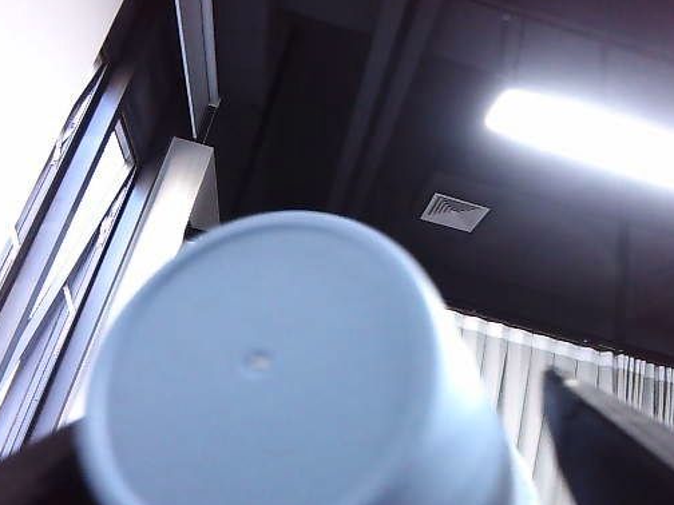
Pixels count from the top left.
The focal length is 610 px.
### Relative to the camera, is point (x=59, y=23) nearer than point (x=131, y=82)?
Yes

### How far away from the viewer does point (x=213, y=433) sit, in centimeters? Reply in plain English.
Approximately 8.2 cm.

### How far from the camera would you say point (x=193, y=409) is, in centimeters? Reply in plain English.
8.4 cm.

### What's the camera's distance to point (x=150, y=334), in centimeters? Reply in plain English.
The depth is 9.1 cm.

